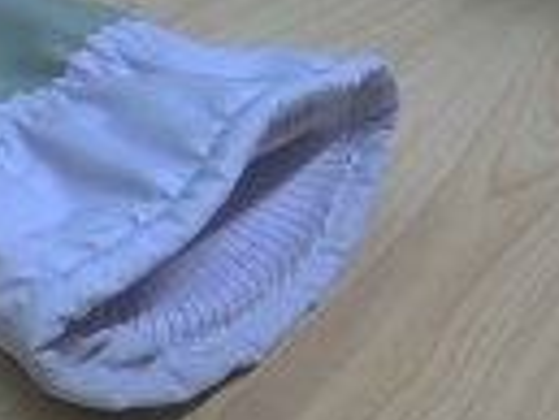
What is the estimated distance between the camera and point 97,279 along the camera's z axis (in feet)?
0.466

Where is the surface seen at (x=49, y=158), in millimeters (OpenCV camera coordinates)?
(-42, -10, 167)

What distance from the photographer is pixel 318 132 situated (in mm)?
188

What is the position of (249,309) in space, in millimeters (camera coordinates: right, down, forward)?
(-6, 19, 178)

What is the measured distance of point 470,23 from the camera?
0.332m

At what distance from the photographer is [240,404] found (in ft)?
0.566

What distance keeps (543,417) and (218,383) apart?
0.200ft

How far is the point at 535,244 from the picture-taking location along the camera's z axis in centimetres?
23.1

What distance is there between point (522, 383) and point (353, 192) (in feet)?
0.162

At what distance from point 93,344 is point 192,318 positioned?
22 millimetres

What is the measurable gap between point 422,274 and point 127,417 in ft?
0.260

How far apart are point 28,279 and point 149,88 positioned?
4.9 cm

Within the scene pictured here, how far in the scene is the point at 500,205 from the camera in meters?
0.243

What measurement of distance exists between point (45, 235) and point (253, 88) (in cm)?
4.8

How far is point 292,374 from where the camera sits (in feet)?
0.595

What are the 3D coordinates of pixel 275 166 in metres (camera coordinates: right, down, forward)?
(-0.002, -0.008, 0.183)

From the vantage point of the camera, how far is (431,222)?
0.761 feet

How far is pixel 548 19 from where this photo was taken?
0.342 m
